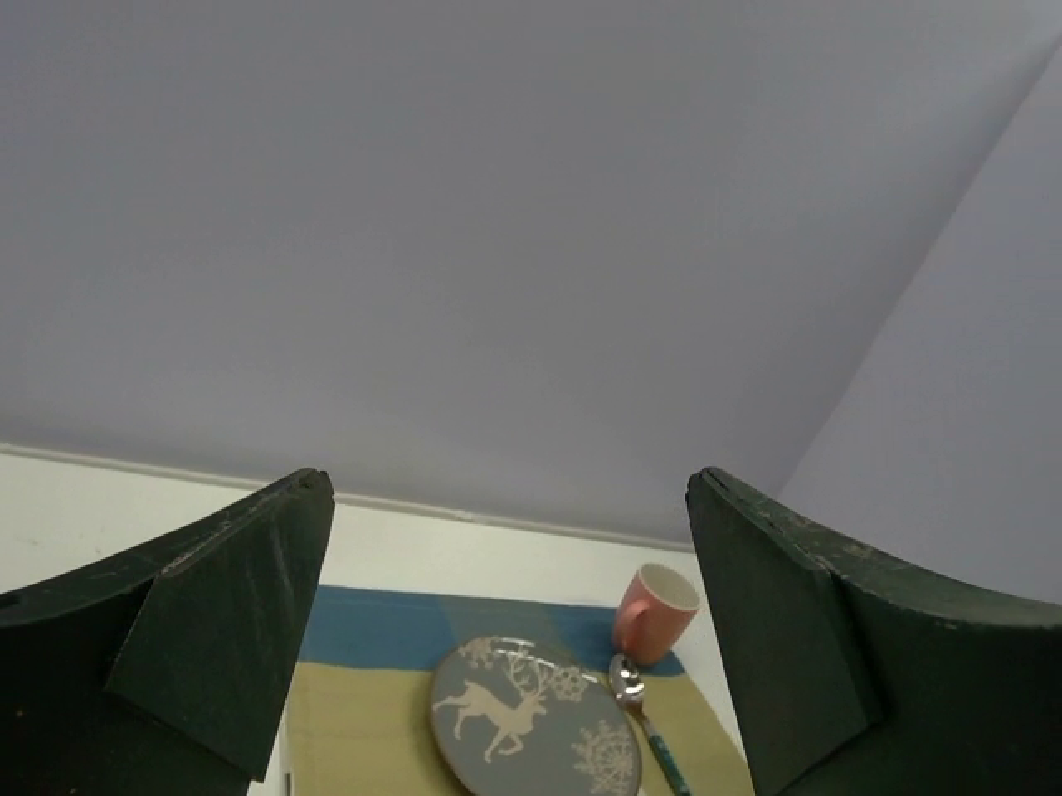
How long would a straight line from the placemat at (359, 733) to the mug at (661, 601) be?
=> 13.4 inches
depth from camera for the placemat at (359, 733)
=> 21.0 inches
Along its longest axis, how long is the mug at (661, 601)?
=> 4.4 inches
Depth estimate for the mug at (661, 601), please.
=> 28.1 inches
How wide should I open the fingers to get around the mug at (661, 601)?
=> 3.0 inches
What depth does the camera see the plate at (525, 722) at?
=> 24.1 inches
